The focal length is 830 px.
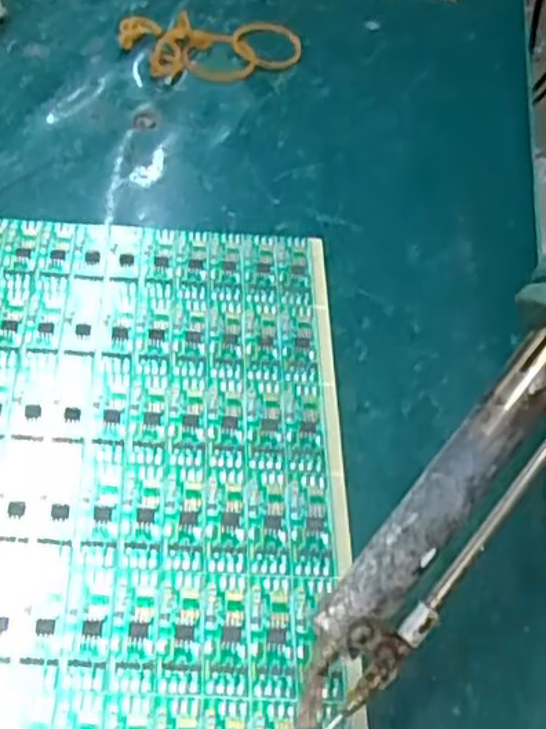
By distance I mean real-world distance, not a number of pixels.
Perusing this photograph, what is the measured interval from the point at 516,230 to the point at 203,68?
148 millimetres

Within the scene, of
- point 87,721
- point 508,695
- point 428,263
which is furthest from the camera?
point 428,263

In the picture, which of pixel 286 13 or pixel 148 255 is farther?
pixel 286 13

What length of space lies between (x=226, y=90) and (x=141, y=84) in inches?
1.42

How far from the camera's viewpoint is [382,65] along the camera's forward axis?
1.251ft

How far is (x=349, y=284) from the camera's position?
0.973 ft

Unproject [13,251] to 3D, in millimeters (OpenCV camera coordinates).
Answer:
(-90, -39, 283)

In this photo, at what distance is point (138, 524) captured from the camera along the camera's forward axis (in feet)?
0.757

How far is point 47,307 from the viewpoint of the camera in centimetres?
27.0

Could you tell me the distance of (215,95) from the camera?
1.146 feet

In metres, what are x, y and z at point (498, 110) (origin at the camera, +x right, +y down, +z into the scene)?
(0.096, -0.109, 0.368)

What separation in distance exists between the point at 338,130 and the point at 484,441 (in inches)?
7.86

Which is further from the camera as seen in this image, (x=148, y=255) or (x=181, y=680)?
(x=148, y=255)

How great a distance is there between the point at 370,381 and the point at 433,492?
0.092 m

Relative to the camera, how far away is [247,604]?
0.222 m

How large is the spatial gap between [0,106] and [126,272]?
10.5cm

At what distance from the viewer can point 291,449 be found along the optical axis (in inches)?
9.93

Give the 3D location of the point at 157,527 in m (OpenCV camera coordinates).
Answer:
(-0.032, 0.046, 0.231)

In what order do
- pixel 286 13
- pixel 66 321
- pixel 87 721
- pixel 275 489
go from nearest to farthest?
pixel 87 721 < pixel 275 489 < pixel 66 321 < pixel 286 13

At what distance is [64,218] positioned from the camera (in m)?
0.298

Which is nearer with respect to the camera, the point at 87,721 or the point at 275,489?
the point at 87,721

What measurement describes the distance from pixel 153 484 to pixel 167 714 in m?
0.064

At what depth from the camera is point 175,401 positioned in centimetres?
25.7
